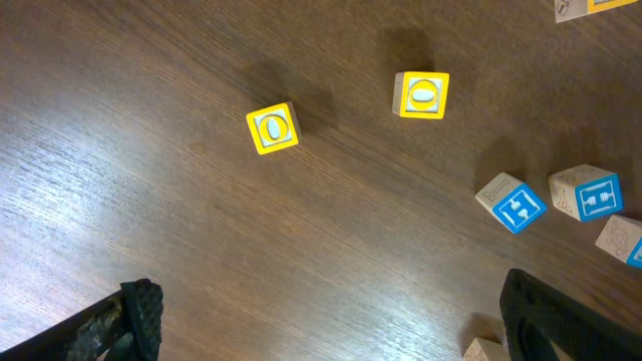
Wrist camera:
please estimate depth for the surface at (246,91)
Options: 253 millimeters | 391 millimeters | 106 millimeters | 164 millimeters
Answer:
253 millimeters
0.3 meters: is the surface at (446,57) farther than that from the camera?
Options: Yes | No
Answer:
No
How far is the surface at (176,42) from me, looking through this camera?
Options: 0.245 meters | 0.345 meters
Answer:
0.245 meters
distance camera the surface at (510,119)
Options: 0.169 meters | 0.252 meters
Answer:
0.252 meters
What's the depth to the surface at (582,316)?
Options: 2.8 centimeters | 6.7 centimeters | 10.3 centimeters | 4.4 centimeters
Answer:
6.7 centimeters
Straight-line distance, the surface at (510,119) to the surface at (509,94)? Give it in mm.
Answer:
19 millimeters
